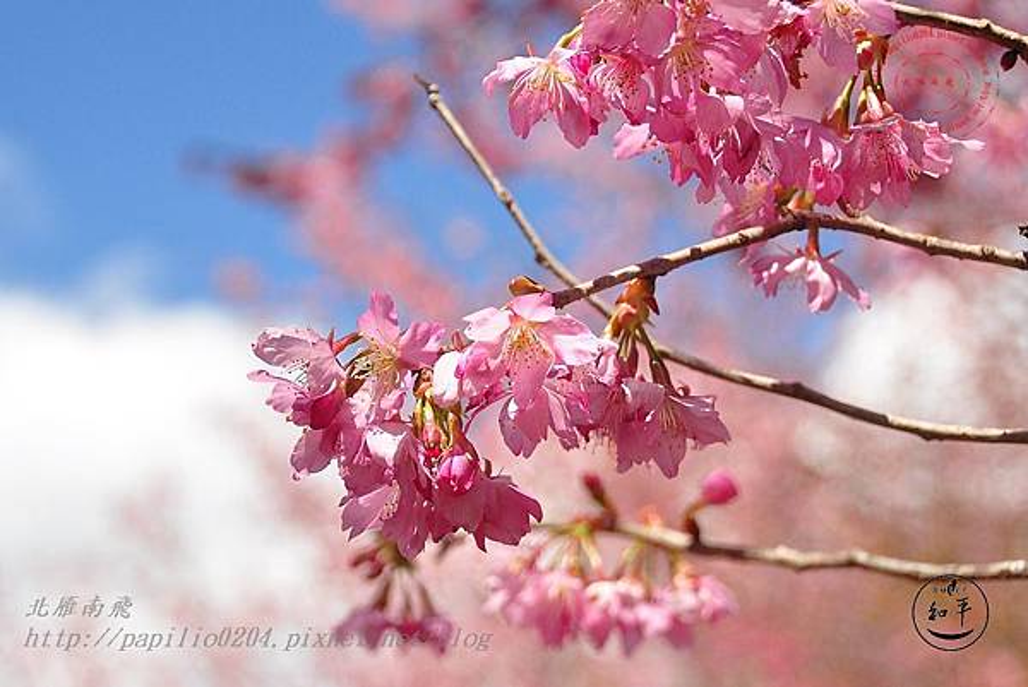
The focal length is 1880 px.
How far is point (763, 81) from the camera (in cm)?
37.4
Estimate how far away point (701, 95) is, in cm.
36.9
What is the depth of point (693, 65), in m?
0.366
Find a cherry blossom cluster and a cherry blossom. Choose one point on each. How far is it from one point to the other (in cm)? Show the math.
Cherry blossom cluster: at (449, 389), depth ≈ 36.8 cm
Cherry blossom: at (809, 274), depth ≈ 45.1 cm
Offset in the image plane ≈ 8.7 cm
Depth offset = 45.1 − 36.8 = 8.3 cm
Total distance = √(offset in the image plane² + depth offset²) = √(8.7² + 8.3²) = 12.0 cm
